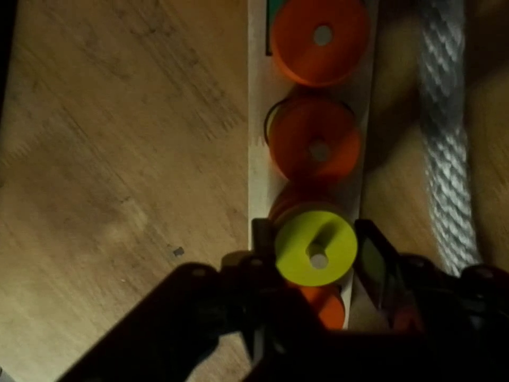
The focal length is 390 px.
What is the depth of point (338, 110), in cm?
15.2
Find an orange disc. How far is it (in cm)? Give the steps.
Pixel: (320, 27)
Edge pixels: (270, 43), (367, 43)
Apparent size = 367 - 270 = 97 px
Real size ≈ 3.5 cm
Distance = focal length * real size / apparent size = 390 * 3.5 / 97 = 14.1 cm
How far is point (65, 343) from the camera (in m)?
0.240
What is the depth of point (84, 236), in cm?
21.5
